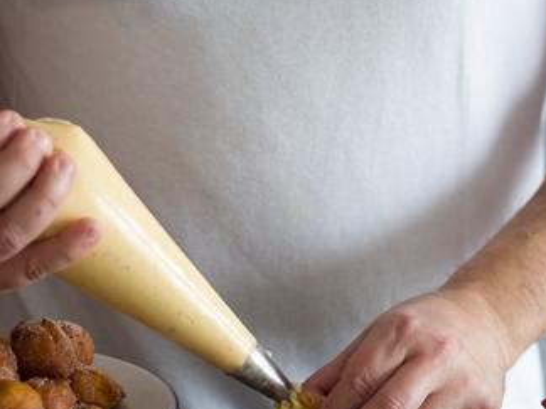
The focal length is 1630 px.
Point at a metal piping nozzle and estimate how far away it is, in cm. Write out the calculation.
Position in the image: (263, 376)
Endpoints: (246, 361), (289, 396)
Size in pixels = sqrt((289 - 246)**2 + (396 - 361)**2) = 55 px
True size ~ 4.0 cm
Depth = focal length * true size / size in pixels = 1630 * 4.0 / 55 = 118.5 cm
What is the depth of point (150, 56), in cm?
140.3
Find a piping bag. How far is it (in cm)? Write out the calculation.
Position in the image: (150, 270)
Endpoints: (26, 122), (278, 401)
Size in pixels = sqrt((278 - 26)**2 + (401 - 122)**2) = 376 px
True size ~ 25.3 cm
Depth = focal length * true size / size in pixels = 1630 * 25.3 / 376 = 109.7 cm
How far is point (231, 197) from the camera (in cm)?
142.5
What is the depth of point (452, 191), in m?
1.467
